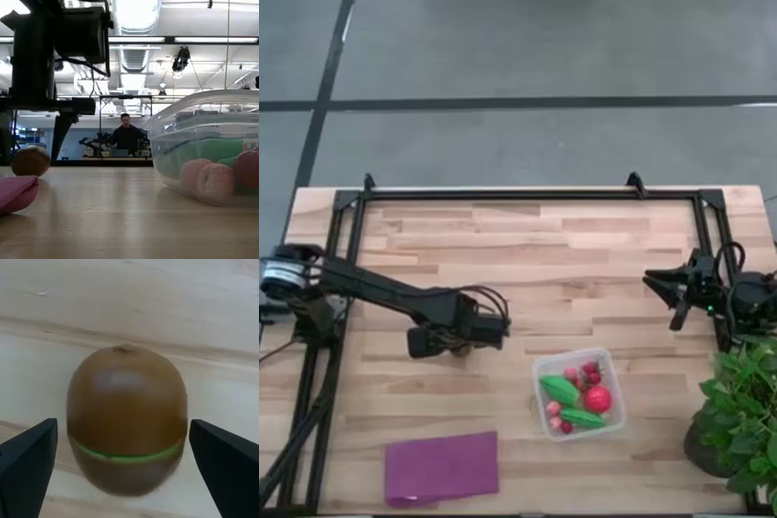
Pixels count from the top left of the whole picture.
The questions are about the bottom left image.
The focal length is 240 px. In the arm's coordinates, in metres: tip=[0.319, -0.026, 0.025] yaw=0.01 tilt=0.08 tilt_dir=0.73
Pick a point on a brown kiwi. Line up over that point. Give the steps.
Brown kiwi: at (127, 418)
Going straight down, the gripper lands at: (124, 429)
Error right in the picture ≈ 0.000 m
Error up in the picture ≈ 0.008 m
Picture right, in the arm's axes = (cos(yaw), sin(yaw)) = (cos(0.01), sin(0.01)) = (1.000, 0.010)
Picture up, in the arm's axes = (-sin(yaw), cos(yaw)) = (-0.010, 1.000)
Move = error right · picture right + error up · picture up = 0.000 · (1.000, 0.010) + 0.008 · (-0.010, 1.000) = (0.000, 0.008) m
New position = tip + move = (0.319, -0.026) + (0.000, 0.008) = (0.319, -0.018) m
Distance to move = √(0.000² + 0.008²) = 0.008 m
Lined up already (within 0.02 m)? 0.008 < 0.02, so yes
